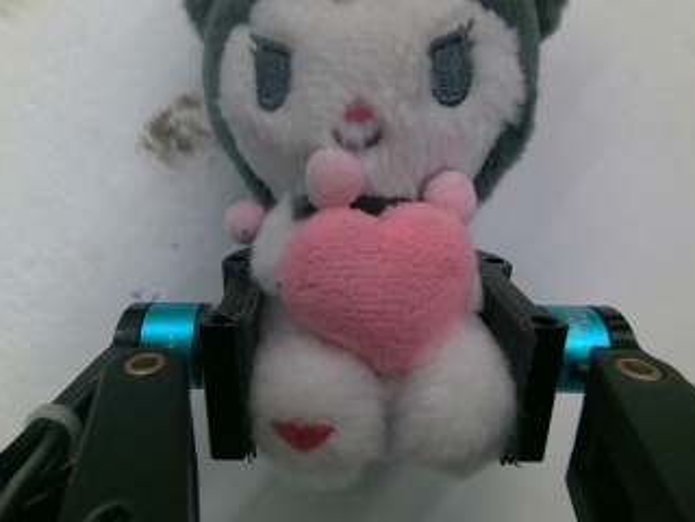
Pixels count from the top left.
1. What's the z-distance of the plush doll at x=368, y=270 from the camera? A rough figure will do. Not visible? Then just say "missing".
Close to 0.07 m.
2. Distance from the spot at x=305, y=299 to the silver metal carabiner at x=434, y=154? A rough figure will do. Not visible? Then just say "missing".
missing
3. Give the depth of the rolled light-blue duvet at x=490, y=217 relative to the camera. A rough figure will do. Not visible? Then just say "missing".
missing
